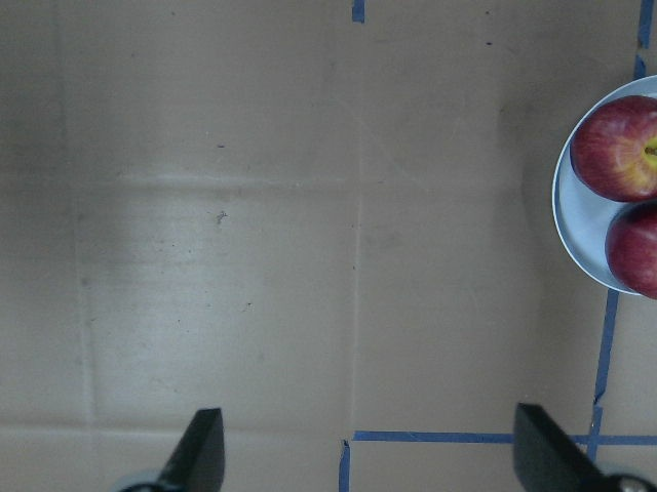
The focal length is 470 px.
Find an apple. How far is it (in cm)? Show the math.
Position in the image: (614, 142)
Edge pixels: (613, 100), (613, 200)
Size in the image = 200 - 100 = 100 px
Actual size: about 7.4 cm
Depth = focal length * actual size / size in the image = 470 * 7.4 / 100 = 34.8 cm
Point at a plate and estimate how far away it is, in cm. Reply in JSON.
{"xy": [585, 214], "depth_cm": 41.0}
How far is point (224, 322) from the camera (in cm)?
43.3
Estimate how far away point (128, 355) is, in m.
0.438
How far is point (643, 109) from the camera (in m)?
0.339
